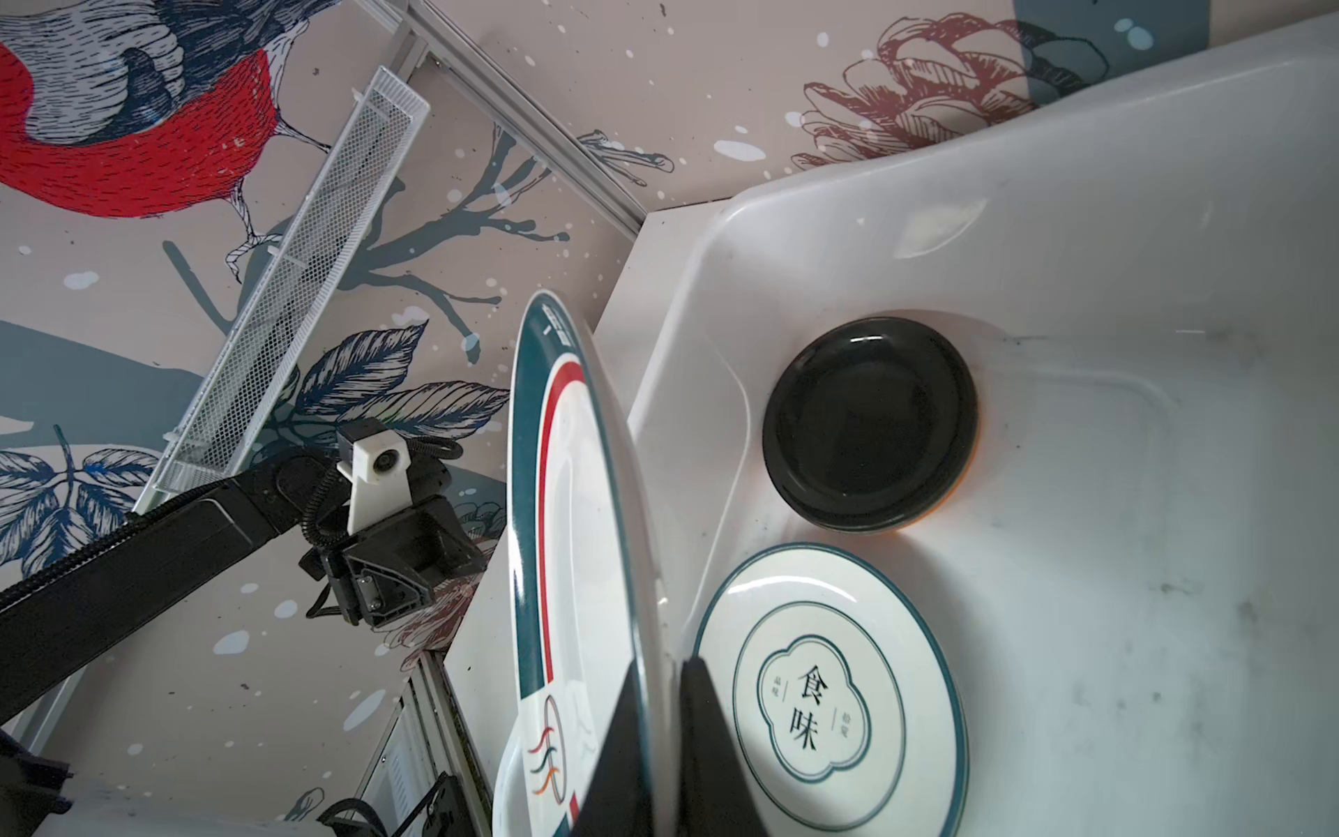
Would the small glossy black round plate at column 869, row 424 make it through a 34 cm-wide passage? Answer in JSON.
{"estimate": true}
